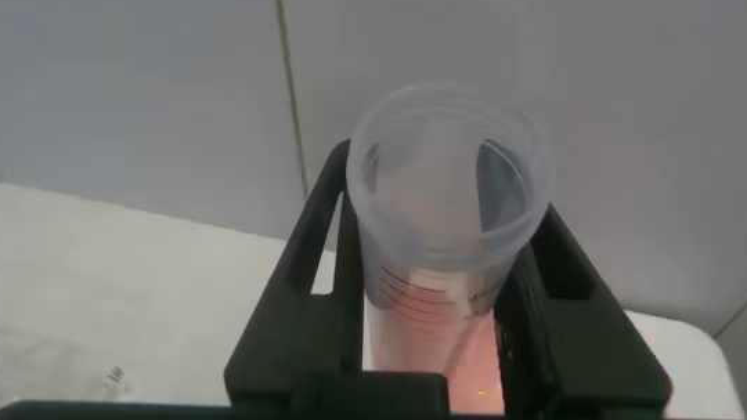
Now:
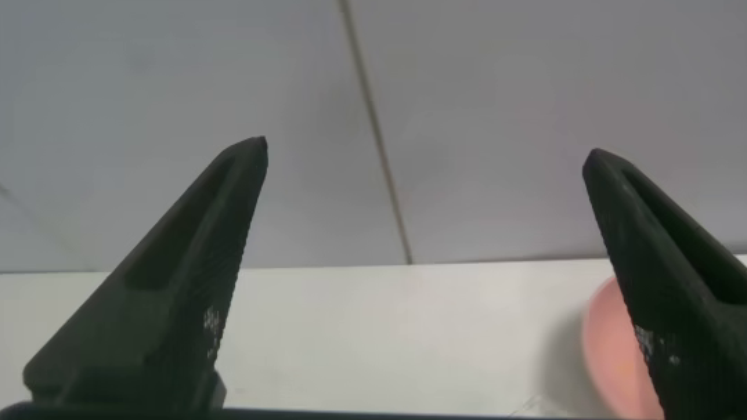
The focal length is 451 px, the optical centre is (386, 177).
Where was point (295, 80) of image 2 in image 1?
[207, 18]
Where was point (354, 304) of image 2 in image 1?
[231, 272]
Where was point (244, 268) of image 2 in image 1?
[138, 212]
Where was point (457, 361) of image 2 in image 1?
hidden
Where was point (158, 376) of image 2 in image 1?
on the gripper
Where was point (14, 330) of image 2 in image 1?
out of view
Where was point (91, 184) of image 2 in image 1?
out of view
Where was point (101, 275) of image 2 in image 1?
out of view
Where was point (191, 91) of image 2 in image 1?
[105, 4]
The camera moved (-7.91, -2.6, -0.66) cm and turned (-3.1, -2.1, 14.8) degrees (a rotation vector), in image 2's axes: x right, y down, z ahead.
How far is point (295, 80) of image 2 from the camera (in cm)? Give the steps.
In image 1: (207, 18)
Lens distortion: small
Without the rotation = (207, 18) rotated by (3.1, 2.1, -14.8) degrees = (185, 42)
Shift in x = 185 - 295 = -110 px
Pixels from centre = 185 - 386 = -201 px
Depth = (focal length · move right - pixels from centre · move ahead) / shift = (451 · (-7.91) - (-201) · (-0.66)) / (-110) = (-3567.41 - 132.66) / (-110) = -3700.07 / (-110) = 33.6 cm
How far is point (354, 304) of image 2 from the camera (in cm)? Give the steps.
In image 1: (231, 272)
Lens distortion: small
Without the rotation = (231, 272) rotated by (3.1, 2.1, -14.8) degrees = (276, 280)
Shift in x = 276 - 354 = -78 px
Pixels from centre = 276 - 386 = -110 px
Depth = (focal length · move right - pixels from centre · move ahead) / shift = (451 · (-7.91) - (-110) · (-0.66)) / (-78) = (-3567.41 - 72.6) / (-78) = -3640.01 / (-78) = 46.7 cm
